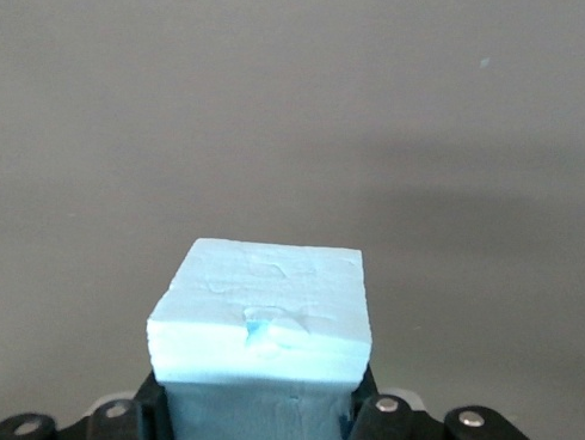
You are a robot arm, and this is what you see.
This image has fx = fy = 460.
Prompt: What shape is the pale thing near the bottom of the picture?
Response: It is a roughly box-shaped block with slightly uneven edges.

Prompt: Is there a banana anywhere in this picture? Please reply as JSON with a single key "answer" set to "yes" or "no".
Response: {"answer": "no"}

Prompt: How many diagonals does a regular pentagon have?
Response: A regular pentagon has five diagonals.

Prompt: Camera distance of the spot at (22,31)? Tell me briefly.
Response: Roughly 52.5 centimetres from the viewpoint.

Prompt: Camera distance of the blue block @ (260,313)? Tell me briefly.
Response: It's roughly 11.6 centimetres from the lens.

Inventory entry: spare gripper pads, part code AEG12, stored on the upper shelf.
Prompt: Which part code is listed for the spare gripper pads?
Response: AEG12

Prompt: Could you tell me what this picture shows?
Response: A pale bluish-white block with a chipped front edge sits between black gripper parts, above a plain grey surface.

